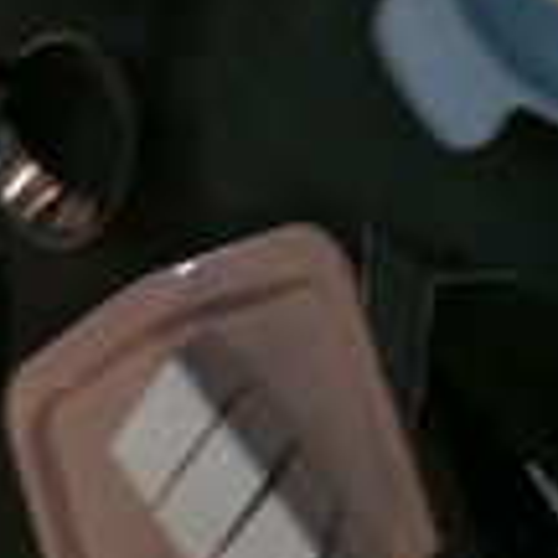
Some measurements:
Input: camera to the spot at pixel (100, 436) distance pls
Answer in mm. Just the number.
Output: 329
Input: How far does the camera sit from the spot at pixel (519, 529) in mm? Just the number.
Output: 121
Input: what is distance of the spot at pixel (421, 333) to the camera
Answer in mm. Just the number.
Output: 128
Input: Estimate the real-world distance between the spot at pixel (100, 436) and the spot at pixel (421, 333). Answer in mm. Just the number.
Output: 226
